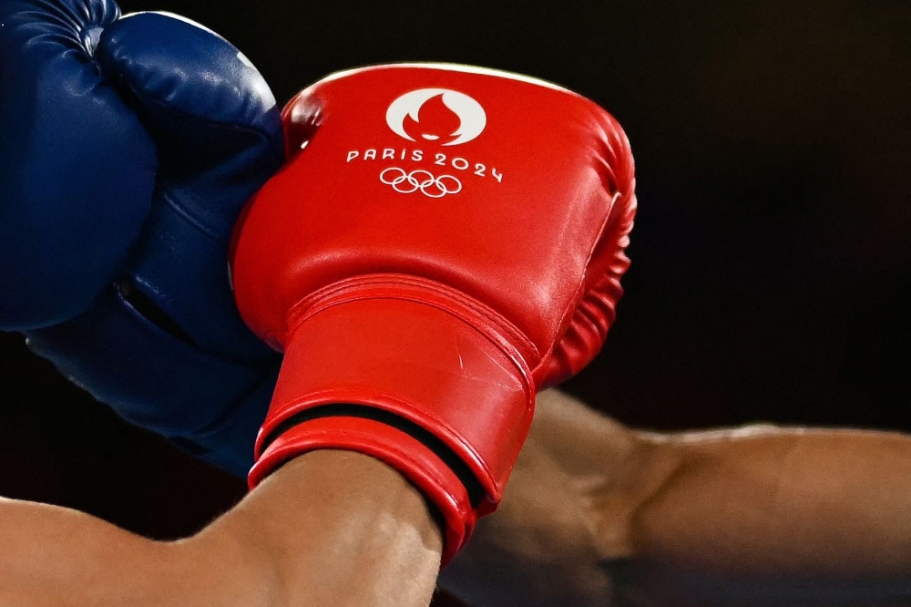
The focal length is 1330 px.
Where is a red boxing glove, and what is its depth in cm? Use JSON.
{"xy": [433, 268], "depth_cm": 85.3}
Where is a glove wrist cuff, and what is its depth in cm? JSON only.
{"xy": [404, 395], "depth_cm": 78.8}
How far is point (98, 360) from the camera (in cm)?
100.6
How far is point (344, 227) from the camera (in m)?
0.89
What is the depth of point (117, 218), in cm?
92.4
